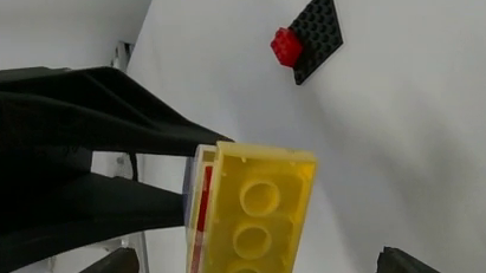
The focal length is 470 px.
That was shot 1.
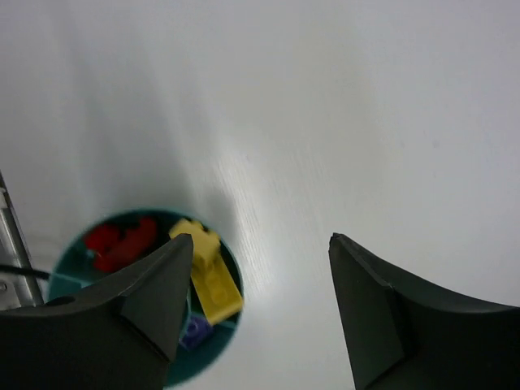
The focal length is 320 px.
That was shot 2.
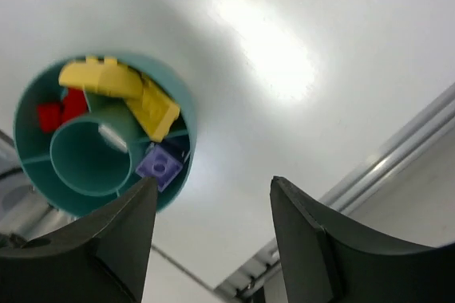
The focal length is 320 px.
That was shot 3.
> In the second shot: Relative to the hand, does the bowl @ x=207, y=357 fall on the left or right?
left
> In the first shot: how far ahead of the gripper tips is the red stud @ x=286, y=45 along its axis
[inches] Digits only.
7.9
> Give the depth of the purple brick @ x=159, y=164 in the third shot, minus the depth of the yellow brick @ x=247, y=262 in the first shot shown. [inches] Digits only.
5.1
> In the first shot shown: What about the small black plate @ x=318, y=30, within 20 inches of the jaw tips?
Yes.
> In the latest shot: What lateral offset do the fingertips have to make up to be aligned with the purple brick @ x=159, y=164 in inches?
left: 2.0
